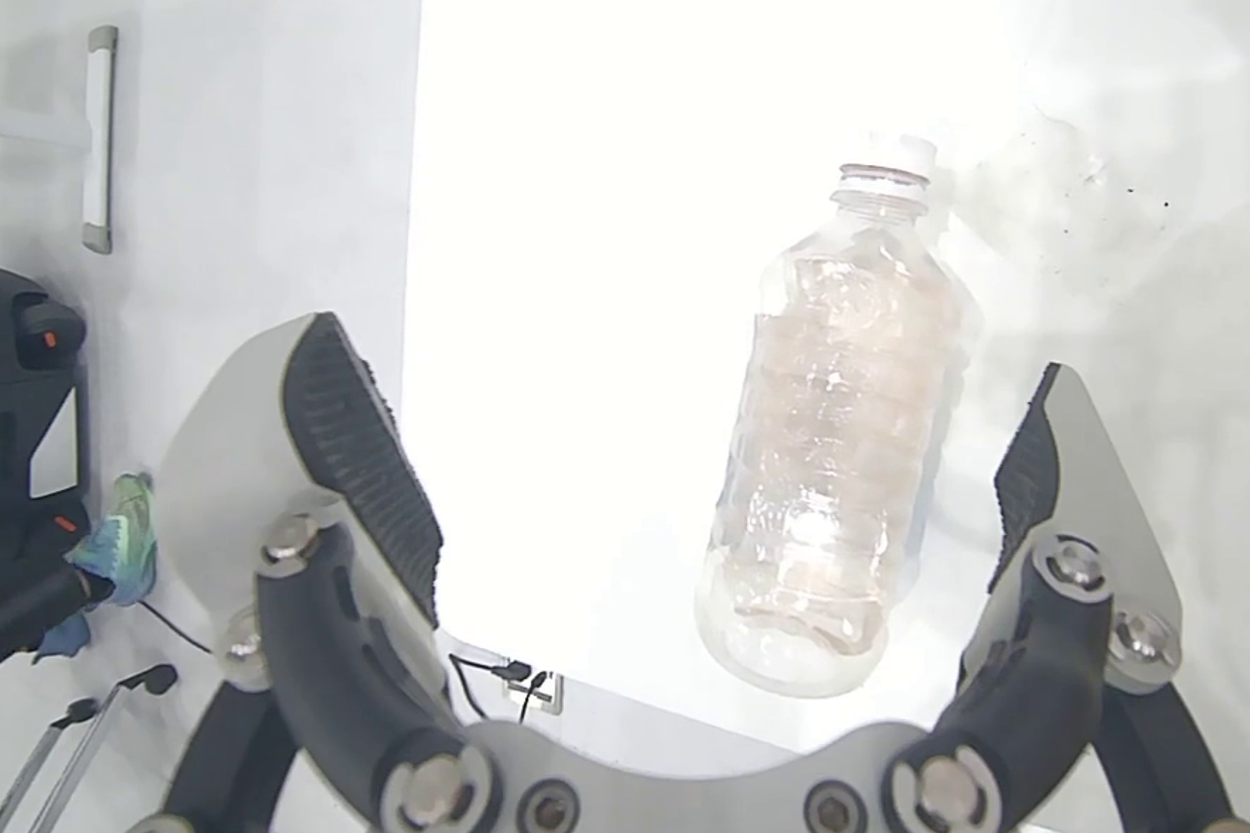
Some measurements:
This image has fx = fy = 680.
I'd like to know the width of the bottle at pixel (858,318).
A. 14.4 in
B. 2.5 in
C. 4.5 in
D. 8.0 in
B.
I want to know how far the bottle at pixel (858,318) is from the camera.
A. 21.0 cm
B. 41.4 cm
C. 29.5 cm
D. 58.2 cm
A.
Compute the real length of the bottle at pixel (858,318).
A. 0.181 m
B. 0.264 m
A.
